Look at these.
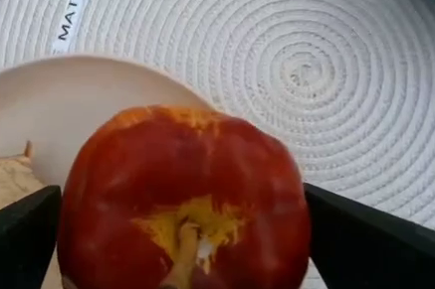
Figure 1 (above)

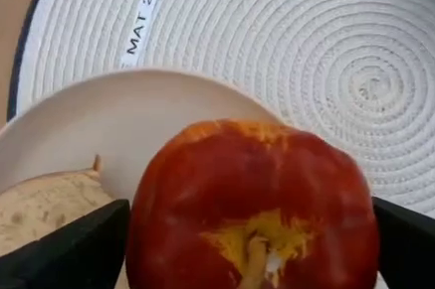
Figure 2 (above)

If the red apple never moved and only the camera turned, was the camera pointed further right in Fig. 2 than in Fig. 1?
no
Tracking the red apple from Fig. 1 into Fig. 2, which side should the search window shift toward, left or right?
right
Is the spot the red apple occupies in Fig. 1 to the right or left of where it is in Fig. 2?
left
